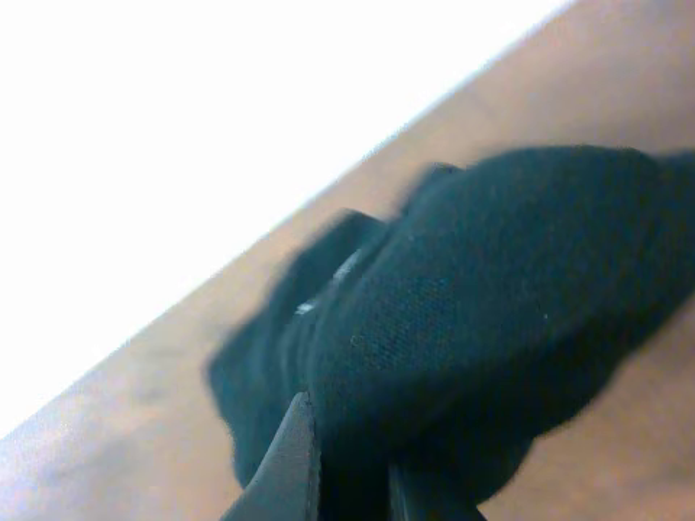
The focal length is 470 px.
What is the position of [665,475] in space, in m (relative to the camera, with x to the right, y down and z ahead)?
(0.135, 0.091, 0.194)

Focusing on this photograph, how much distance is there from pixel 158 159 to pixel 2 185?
0.11m

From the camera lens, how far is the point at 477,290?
3.40 inches

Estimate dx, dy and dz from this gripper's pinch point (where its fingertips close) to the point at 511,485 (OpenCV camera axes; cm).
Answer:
(7.8, 7.5, 13.1)

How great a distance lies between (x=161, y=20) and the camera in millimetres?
301

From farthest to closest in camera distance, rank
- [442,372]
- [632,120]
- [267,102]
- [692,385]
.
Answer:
[267,102] > [632,120] > [692,385] > [442,372]

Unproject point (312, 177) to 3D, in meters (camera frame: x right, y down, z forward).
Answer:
(-0.031, -0.073, 0.415)

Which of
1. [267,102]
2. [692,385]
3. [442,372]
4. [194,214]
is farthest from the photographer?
[194,214]

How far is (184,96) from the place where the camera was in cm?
33.7

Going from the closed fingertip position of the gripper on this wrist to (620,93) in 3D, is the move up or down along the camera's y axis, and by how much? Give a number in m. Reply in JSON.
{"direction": "up", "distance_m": 0.139}

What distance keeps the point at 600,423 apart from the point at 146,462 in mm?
346

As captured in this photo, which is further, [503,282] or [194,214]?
[194,214]

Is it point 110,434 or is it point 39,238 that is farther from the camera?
point 110,434

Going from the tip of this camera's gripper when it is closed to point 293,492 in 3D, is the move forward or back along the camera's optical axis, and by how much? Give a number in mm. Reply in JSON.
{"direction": "back", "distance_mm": 38}

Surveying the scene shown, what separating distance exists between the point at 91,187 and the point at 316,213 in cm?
17.7

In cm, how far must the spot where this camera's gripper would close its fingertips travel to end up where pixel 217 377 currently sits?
31.8

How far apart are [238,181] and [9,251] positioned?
0.19 meters

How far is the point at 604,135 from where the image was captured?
0.28m

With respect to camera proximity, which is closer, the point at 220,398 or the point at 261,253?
the point at 220,398

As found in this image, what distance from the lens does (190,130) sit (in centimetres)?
35.7

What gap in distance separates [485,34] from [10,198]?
0.39m

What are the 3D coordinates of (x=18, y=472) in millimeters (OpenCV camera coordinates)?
(-350, 226, 504)

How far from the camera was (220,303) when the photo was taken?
43.1cm

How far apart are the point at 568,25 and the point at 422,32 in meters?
0.11

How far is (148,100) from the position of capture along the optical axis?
0.33m

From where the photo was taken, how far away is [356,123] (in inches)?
15.27

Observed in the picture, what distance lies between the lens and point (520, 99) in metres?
0.33
